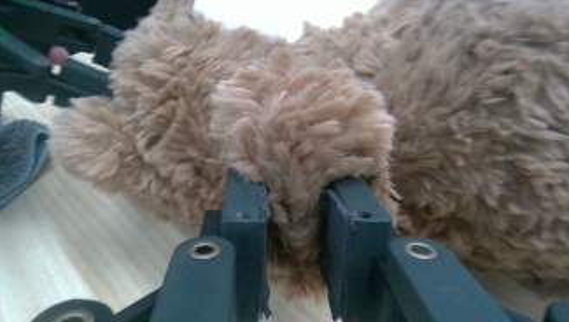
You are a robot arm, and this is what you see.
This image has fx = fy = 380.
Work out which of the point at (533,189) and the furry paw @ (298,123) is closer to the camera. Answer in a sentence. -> That would be the furry paw @ (298,123).
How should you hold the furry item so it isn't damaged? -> Grip it gently but firmly, since it is soft and squashes easily, and avoid tugging hard on its fur.
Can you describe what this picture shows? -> Your dark gripper fingers are closed around part of a fluffy brown plush item lying on a light wood-look surface.
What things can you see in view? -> Brown plush item, dark gripper fingers, light wood-look surface, grey-blue cloth-like item, dark mechanical parts
